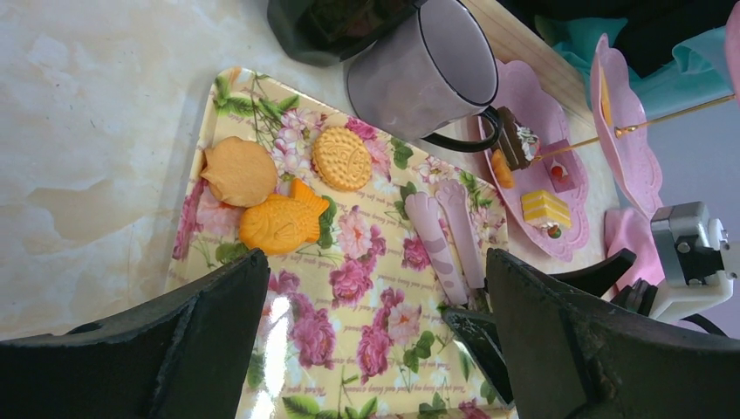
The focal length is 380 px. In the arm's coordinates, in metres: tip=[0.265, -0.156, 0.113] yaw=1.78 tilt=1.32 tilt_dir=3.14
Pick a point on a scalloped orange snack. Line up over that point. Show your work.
Scalloped orange snack: pixel (278, 224)
Where the gripper would land: (269, 291)
Gap right in the picture ≈ -0.007 m, ignoring height (the point only appears right of the landing spot because of the viewpoint)
Gap up in the picture ≈ 0.033 m
Picture right, in the arm's axes = (cos(yaw), sin(yaw)) = (cos(1.78), sin(1.78)) = (-0.208, 0.978)
Picture up, in the arm's axes = (-sin(yaw), cos(yaw)) = (-0.978, -0.208)
Move = gap right × picture right + gap up × picture up = -0.007 × (-0.208, 0.978) + 0.033 × (-0.978, -0.208) = (-0.031, -0.014) m
Target = tip + move = (0.265, -0.156) + (-0.031, -0.014) = (0.234, -0.170) m
Length of the move = √((-0.031)² + (-0.014)²) = 0.034 m
Lined up to begin with (within 0.02 m)? 0.034 ≥ 0.02, so no
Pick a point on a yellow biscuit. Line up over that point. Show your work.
Yellow biscuit: pixel (343, 161)
Where the gripper would land: (269, 291)
Gap right in the picture ≈ 0.038 m
Gap up in the picture ≈ 0.092 m
Picture right, in the arm's axes = (cos(yaw), sin(yaw)) = (cos(1.78), sin(1.78)) = (-0.208, 0.978)
Picture up, in the arm's axes = (-sin(yaw), cos(yaw)) = (-0.978, -0.208)
Move = gap right × picture right + gap up × picture up = 0.038 × (-0.208, 0.978) + 0.092 × (-0.978, -0.208) = (-0.098, 0.018) m
Target = tip + move = (0.265, -0.156) + (-0.098, 0.018) = (0.167, -0.138) m
Length of the move = √((-0.098)² + 0.018²) = 0.100 m
Lined up to begin with (within 0.02 m)? 0.100 ≥ 0.02, so no
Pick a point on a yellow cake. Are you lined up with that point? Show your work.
Yellow cake: pixel (545, 209)
Where the gripper would land: (269, 291)
Gap right in the picture ≈ 0.299 m
Gap up in the picture ≈ 0.116 m
Picture right, in the arm's axes = (cos(yaw), sin(yaw)) = (cos(1.78), sin(1.78)) = (-0.208, 0.978)
Picture up, in the arm's axes = (-sin(yaw), cos(yaw)) = (-0.978, -0.208)
Move = gap right × picture right + gap up × picture up = 0.299 × (-0.208, 0.978) + 0.116 × (-0.978, -0.208) = (-0.176, 0.268) m
Target = tip + move = (0.265, -0.156) + (-0.176, 0.268) = (0.089, 0.112) m
Length of the move = √((-0.176)² + 0.268²) = 0.321 m
Lined up (within 0.02 m)? 0.321 ≥ 0.02, so no
